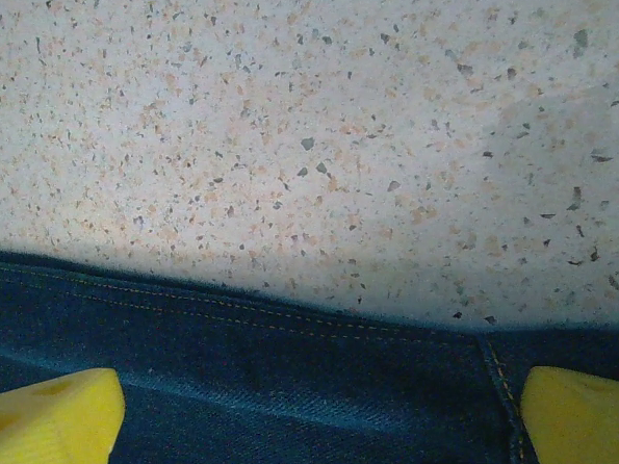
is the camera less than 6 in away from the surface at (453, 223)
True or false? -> true
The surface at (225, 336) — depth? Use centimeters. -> 13.5 cm
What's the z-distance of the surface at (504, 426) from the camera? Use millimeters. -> 98 mm
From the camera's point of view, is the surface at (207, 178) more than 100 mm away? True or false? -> true
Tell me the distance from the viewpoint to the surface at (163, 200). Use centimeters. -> 15.7 cm
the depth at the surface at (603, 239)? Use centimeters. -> 9.3 cm
